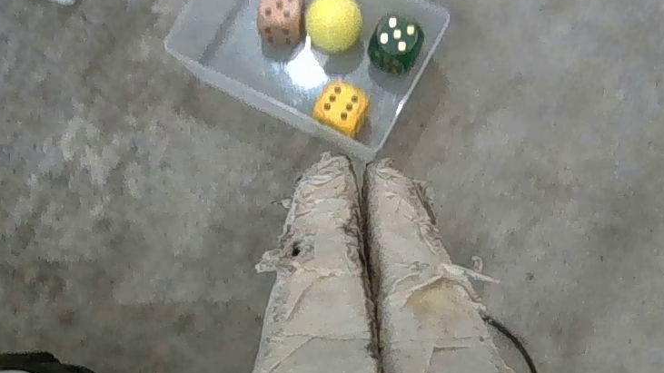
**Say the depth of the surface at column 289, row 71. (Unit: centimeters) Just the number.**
70

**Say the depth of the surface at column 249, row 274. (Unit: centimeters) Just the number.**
65

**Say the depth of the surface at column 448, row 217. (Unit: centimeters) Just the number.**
66

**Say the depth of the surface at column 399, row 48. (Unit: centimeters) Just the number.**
65

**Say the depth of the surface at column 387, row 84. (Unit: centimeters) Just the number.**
69

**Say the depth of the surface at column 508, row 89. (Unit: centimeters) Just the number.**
69

